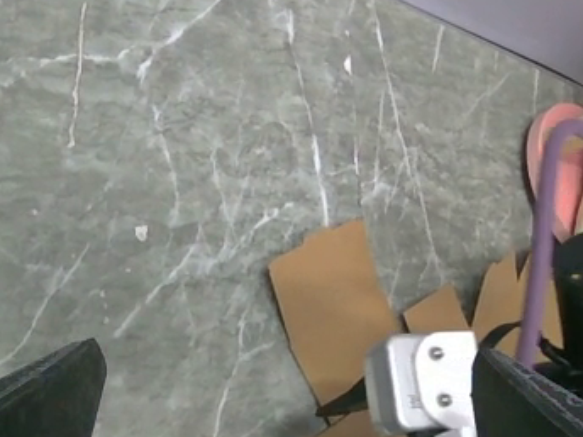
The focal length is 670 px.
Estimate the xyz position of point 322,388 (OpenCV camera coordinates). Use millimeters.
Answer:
(22, 119, 453)

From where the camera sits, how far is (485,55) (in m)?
0.698

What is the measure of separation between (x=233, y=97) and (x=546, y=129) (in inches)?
13.52

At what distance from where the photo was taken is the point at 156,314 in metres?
0.406

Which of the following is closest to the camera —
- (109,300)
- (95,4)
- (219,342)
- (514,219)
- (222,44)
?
(109,300)

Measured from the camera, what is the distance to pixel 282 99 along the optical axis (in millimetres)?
521

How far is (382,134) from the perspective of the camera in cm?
57.1

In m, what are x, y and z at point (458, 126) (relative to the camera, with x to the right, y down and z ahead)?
(0.158, -0.086, 0.634)

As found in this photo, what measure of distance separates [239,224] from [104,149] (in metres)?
0.101

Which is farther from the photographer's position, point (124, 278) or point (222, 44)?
point (222, 44)

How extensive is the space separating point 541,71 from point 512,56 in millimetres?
50

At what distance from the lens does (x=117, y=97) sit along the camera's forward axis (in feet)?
1.450

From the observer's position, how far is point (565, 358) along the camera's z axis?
0.319m

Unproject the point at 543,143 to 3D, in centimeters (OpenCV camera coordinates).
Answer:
(24.9, -7.4, 65.7)

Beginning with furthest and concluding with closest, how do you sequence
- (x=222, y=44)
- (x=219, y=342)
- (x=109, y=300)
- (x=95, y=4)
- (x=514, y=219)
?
(x=514, y=219) → (x=222, y=44) → (x=95, y=4) → (x=219, y=342) → (x=109, y=300)

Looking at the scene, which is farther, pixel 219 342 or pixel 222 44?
pixel 222 44

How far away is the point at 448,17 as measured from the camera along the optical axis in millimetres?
679

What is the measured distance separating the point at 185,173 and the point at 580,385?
0.276 meters

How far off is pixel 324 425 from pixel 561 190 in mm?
359

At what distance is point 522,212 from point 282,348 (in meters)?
0.323

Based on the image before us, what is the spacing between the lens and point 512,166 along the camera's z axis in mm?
664

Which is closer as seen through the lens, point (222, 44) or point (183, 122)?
point (183, 122)

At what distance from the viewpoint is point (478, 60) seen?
68.8 cm
